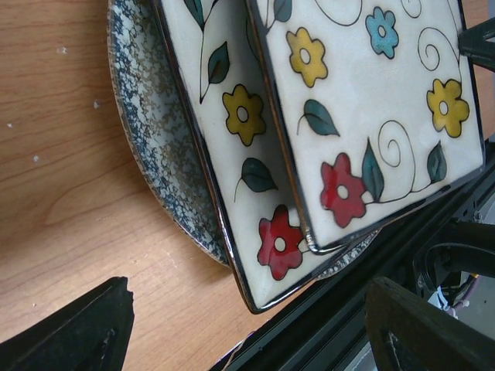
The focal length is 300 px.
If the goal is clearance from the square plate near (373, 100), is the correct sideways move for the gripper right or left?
left
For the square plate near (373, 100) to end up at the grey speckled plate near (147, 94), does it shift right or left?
left
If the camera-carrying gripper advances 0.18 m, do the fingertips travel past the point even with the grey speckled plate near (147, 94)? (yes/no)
yes
